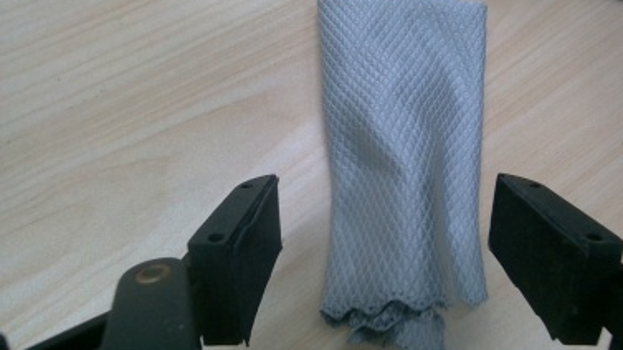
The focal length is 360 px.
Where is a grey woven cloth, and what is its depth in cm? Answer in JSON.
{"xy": [402, 37], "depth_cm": 15.5}
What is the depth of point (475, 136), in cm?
14.5
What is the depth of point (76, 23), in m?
0.15
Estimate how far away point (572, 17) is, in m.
0.18
